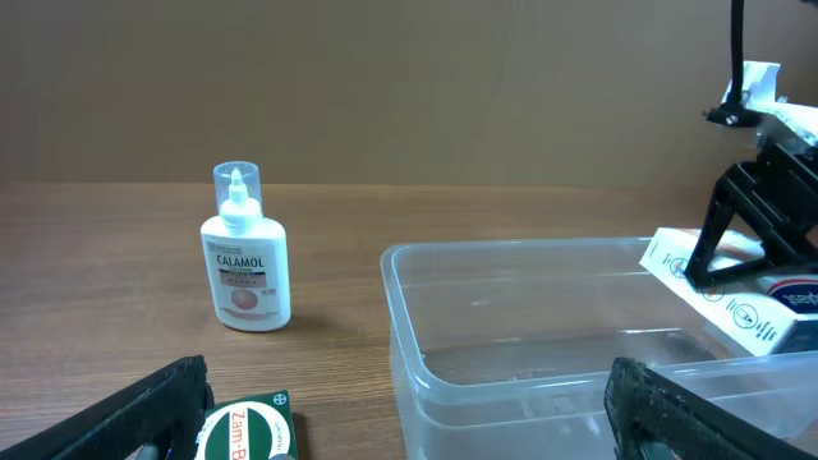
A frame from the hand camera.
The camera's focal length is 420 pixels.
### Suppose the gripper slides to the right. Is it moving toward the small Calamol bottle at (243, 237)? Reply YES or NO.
NO

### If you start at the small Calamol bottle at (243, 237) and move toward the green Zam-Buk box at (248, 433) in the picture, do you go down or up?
down

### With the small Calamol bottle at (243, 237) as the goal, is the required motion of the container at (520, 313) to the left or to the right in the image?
left

